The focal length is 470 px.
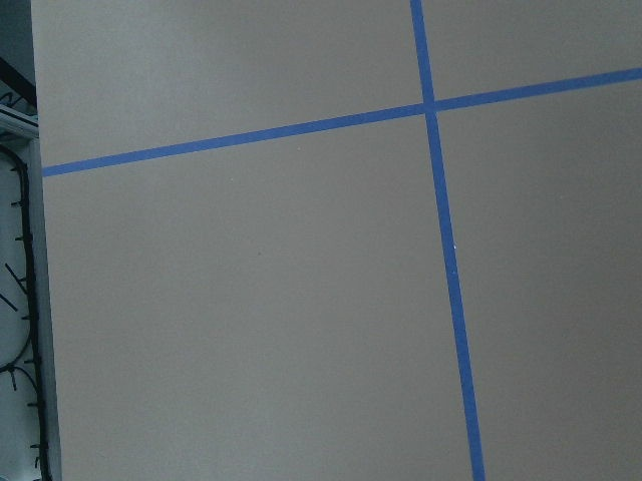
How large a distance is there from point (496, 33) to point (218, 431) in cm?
44.4

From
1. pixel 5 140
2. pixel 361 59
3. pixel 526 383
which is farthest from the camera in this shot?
pixel 5 140

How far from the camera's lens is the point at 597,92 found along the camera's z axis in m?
0.398

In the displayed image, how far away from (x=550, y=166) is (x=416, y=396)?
23.1 cm

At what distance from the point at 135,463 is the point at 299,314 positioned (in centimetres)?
21.9

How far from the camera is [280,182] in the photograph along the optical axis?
440mm

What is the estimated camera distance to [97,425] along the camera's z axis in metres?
0.459

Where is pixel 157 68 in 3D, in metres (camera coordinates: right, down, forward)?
(-0.164, -0.175, 0.467)

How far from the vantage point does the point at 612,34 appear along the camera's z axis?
398 mm

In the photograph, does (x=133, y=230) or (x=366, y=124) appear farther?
(x=133, y=230)

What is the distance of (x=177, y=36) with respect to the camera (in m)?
0.465

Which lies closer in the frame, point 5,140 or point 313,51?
point 313,51

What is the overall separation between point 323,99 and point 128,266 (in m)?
0.250

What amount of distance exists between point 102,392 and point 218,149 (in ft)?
0.870

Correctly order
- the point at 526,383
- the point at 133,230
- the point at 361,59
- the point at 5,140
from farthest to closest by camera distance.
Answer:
the point at 5,140, the point at 133,230, the point at 361,59, the point at 526,383

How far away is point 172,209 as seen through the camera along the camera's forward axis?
0.457m

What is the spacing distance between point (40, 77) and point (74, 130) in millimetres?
72

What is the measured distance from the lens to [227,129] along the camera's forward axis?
1.482 feet

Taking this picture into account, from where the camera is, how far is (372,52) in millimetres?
432

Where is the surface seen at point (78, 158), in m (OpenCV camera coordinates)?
(-0.248, -0.086, 0.476)

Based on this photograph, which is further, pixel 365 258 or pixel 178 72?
pixel 178 72

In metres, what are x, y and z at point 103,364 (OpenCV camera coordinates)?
(-0.215, 0.121, 0.461)

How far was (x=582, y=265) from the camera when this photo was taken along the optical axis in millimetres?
393
